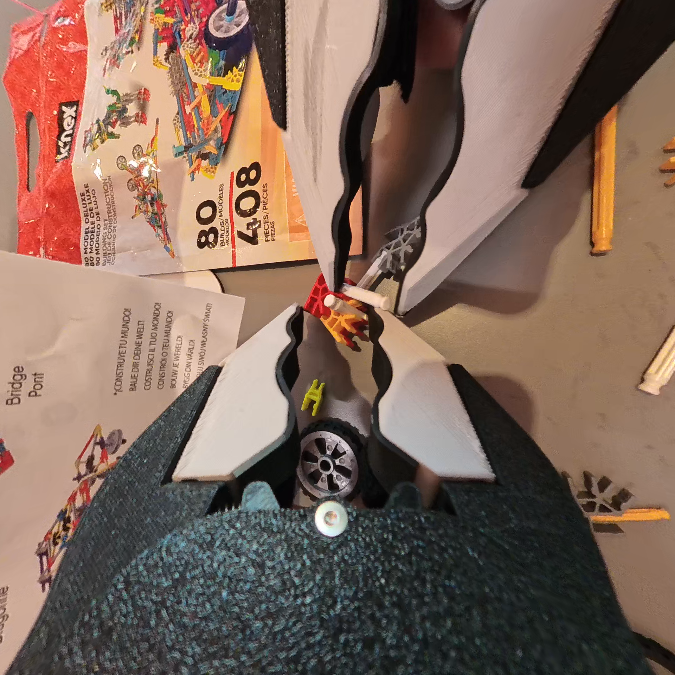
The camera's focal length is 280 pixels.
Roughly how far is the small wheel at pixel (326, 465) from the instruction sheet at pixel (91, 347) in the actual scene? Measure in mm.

127 millimetres

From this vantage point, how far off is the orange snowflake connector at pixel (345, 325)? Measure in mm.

140 millimetres

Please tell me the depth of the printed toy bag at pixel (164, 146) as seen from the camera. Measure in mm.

203 millimetres

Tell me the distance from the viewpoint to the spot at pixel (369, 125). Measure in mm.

119 millimetres

